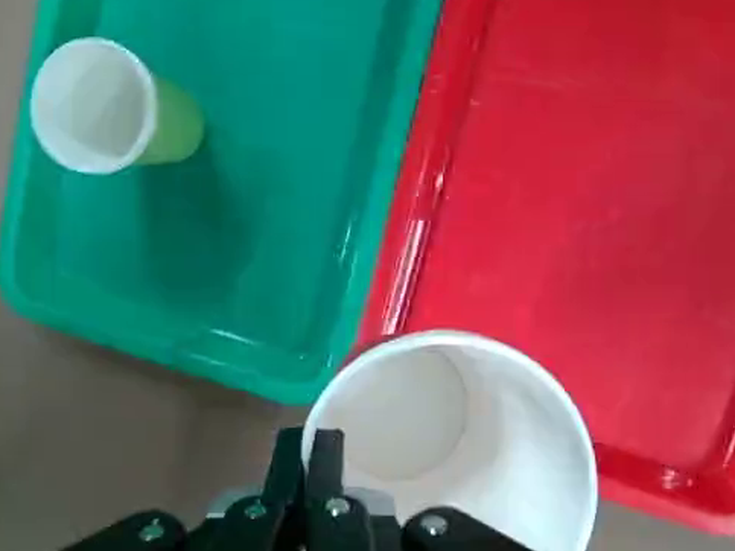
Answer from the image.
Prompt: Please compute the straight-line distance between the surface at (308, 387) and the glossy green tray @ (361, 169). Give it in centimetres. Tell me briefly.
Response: Around 14.4 cm.

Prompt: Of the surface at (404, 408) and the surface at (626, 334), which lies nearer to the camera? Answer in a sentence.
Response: That would be the surface at (404, 408).

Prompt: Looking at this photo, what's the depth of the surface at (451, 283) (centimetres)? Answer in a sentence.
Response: The camera is 38.2 cm from the surface at (451, 283).

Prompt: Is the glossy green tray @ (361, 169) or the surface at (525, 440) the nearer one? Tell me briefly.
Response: Closer: the surface at (525, 440)

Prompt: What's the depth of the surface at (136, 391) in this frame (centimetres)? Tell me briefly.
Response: Roughly 42.6 cm from the viewpoint.

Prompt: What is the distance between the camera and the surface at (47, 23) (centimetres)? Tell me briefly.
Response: Close to 37.1 cm.

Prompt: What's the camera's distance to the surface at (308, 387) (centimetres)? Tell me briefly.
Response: Roughly 38.0 cm.

